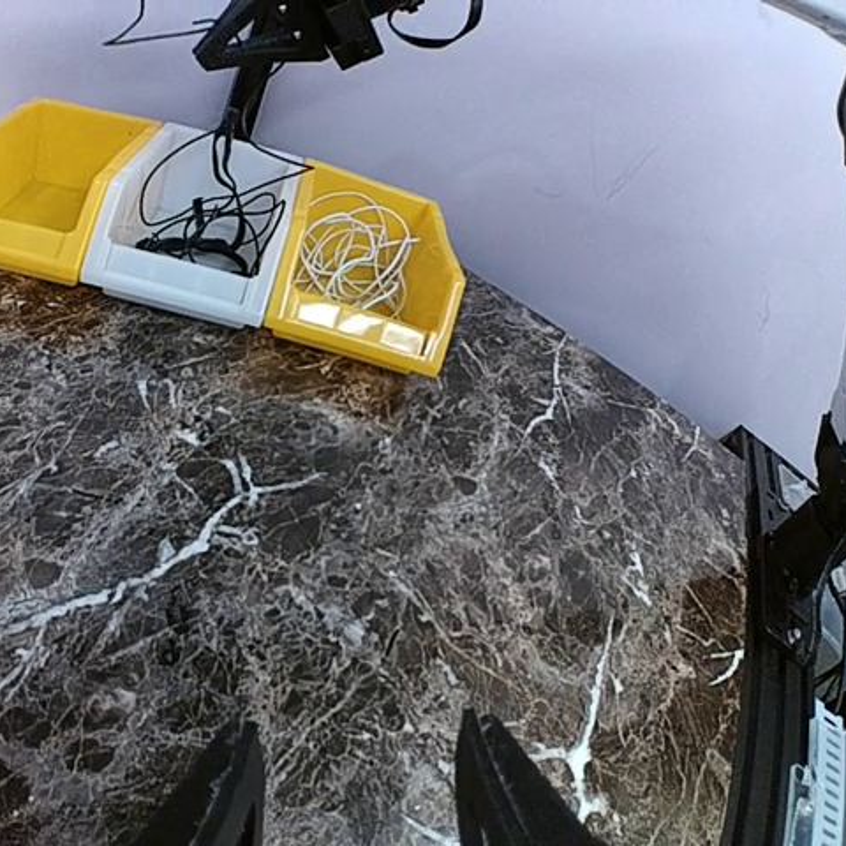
### Is it at most 0.2 m in a straight line from the gripper's fingertips to the yellow bin at pixel (409, 344)?
A) Yes B) No
B

### From the camera's view, does the white bin at pixel (194, 289) sit to the right or to the left of the yellow bin at pixel (409, 344)?
A) left B) right
A

### Would the fingertips end up beyond the white bin at pixel (194, 289) if the gripper moved forward exactly 0.18 m?
A) Yes B) No
B

